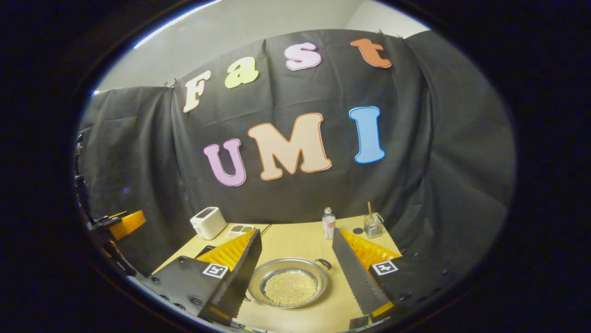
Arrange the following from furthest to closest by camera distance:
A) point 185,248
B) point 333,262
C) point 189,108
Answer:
point 189,108 → point 185,248 → point 333,262

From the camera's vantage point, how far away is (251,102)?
0.676m

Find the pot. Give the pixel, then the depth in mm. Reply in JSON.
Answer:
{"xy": [288, 282], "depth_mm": 404}

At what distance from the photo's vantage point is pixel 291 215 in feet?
2.726

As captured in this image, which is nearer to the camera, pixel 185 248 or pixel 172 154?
pixel 185 248

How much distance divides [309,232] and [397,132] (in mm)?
780

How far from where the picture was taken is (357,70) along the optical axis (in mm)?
561

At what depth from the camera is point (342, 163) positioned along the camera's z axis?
28.20 inches

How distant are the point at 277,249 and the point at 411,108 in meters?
1.108

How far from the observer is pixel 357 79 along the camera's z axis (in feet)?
1.904

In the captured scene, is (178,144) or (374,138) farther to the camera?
(178,144)

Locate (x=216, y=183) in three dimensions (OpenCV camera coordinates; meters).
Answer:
(-0.502, 0.098, 0.830)

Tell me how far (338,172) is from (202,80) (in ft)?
3.535

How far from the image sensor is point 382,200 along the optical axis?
743 mm

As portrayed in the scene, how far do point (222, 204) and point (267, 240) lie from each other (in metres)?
0.407

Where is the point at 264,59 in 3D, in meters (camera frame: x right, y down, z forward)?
(-0.175, -0.693, 0.589)

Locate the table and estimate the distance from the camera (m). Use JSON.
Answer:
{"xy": [295, 240], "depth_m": 0.681}

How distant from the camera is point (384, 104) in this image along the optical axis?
0.603 meters

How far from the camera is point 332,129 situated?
0.677m
